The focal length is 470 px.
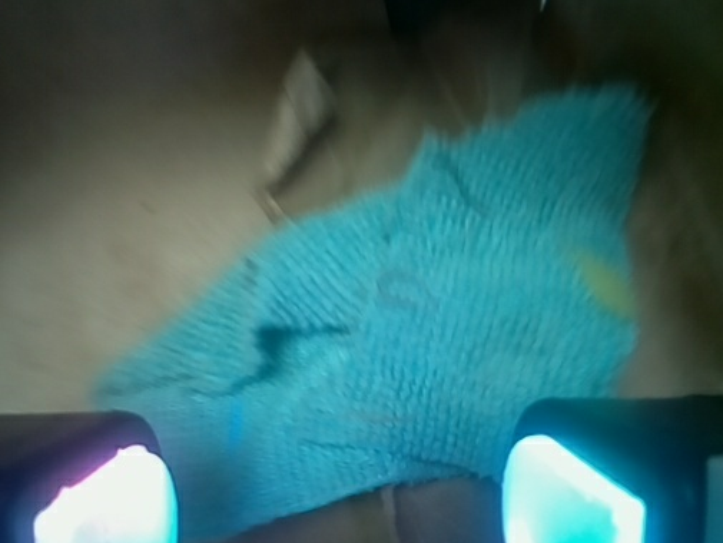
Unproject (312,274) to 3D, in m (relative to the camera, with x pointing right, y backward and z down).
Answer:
(-0.009, -0.091, 0.001)

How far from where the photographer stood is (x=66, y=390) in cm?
9.3

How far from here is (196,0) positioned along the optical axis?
109 millimetres

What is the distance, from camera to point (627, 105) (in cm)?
9.0

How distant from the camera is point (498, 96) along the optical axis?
0.342ft

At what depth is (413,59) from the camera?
113 millimetres

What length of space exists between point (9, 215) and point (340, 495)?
0.097 meters

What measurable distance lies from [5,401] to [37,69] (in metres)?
0.077

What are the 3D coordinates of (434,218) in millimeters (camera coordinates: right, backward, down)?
(14, -92, -10)

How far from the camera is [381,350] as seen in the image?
0.088 meters

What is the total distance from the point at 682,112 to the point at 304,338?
0.081 m

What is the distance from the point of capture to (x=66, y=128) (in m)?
0.107

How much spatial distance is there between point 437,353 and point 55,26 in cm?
11.2

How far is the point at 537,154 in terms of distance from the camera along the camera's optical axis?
0.303ft

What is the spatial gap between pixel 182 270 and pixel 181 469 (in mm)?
42

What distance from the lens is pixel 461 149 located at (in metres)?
0.093

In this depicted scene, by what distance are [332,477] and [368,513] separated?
11 millimetres

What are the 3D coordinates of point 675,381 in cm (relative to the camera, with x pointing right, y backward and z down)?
(6.3, -9.5, 2.2)
